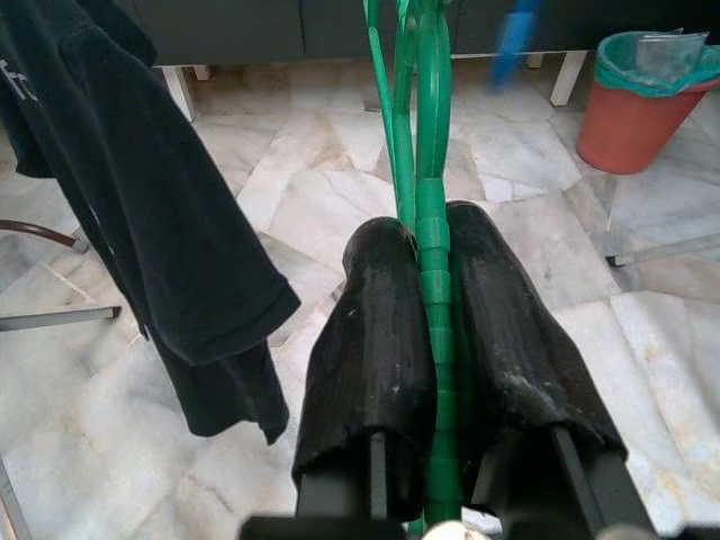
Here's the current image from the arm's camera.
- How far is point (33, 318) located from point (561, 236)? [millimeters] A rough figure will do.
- Between point (33, 318) and point (561, 236), the distance is 1036 mm.
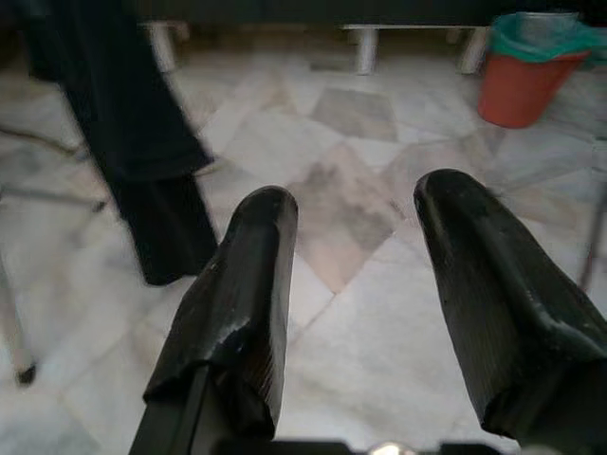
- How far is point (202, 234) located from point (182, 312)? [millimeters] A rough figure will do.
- Between point (202, 234) and point (182, 312), the distance is 507 mm.
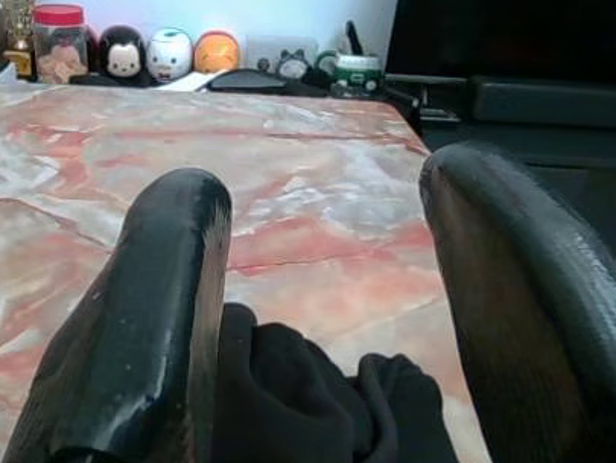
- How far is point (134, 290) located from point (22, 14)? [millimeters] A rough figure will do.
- Between point (134, 290) and point (22, 14), the distance is 1284 mm.
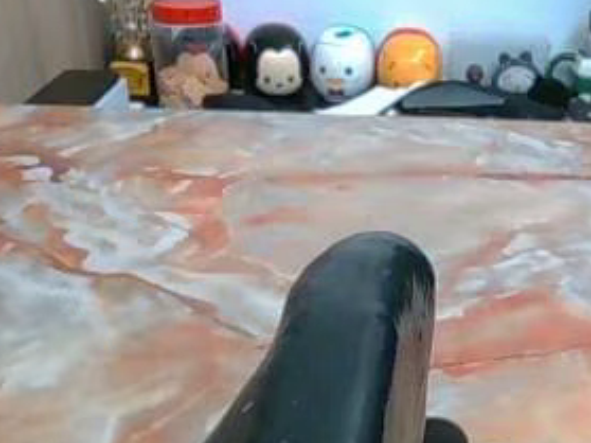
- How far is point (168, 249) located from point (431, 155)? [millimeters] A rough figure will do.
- Between point (168, 249) and point (431, 155), the distance is 243 mm.
